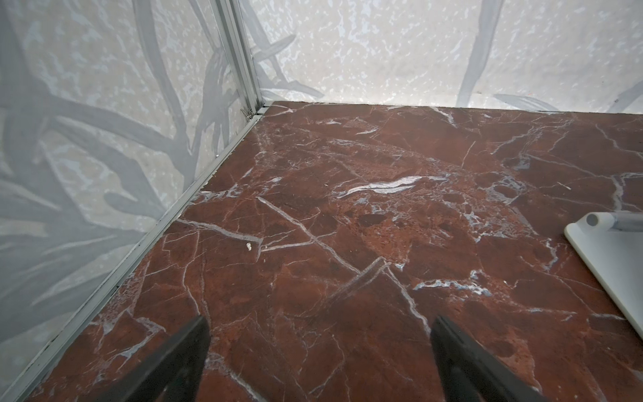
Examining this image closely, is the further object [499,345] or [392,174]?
[392,174]

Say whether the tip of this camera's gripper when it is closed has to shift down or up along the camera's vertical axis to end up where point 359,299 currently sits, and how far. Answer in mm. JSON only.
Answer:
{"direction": "down", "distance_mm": 21}

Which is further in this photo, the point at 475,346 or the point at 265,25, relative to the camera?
the point at 265,25

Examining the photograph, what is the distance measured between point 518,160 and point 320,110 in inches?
11.04

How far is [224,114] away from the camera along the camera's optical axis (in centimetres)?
41.7

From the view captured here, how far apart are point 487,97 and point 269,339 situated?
44.9cm

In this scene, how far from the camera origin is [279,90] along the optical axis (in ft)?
1.499

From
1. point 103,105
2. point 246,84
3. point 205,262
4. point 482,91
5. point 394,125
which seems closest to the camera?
point 205,262

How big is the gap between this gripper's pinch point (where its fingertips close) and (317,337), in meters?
0.078

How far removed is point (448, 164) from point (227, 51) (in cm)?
39.7

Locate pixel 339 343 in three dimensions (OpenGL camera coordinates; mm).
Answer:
(13, -93, -157)

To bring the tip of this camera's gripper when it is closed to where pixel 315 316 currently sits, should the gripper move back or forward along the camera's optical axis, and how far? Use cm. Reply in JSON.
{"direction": "forward", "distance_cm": 7.6}

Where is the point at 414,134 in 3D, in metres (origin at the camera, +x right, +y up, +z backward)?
(0.131, 0.087, -0.316)

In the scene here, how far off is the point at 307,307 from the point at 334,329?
25 mm

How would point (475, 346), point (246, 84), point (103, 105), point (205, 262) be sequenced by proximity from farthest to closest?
point (246, 84), point (103, 105), point (205, 262), point (475, 346)

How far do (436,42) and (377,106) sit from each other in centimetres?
11.7

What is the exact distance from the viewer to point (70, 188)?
22.5 cm

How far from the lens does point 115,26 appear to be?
24.4cm

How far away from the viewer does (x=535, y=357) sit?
0.142 metres

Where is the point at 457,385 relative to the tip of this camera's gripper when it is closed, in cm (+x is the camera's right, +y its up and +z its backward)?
(4.9, -1.0, 1.4)

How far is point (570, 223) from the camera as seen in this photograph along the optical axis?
7.58 inches

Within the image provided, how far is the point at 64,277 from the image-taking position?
228mm

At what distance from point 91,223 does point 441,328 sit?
336mm

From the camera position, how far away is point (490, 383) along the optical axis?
6.2 cm

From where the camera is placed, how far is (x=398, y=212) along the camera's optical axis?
0.228 meters

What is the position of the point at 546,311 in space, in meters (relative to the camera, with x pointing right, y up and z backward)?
(0.159, -0.073, -0.158)

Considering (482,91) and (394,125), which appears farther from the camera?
(482,91)
